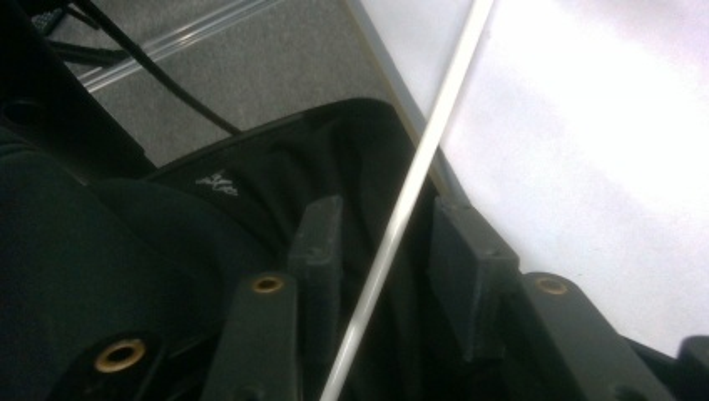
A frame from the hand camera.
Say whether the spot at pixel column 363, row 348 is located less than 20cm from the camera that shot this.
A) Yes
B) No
A) Yes
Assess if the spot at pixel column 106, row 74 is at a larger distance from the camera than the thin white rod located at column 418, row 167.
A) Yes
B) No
A) Yes
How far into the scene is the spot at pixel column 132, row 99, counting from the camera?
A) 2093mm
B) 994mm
B) 994mm
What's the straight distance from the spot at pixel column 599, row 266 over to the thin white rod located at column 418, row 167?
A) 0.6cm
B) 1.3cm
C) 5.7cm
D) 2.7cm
C) 5.7cm
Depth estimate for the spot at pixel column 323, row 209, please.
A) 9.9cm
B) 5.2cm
A) 9.9cm
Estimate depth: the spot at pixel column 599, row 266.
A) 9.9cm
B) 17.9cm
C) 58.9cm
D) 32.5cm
A) 9.9cm
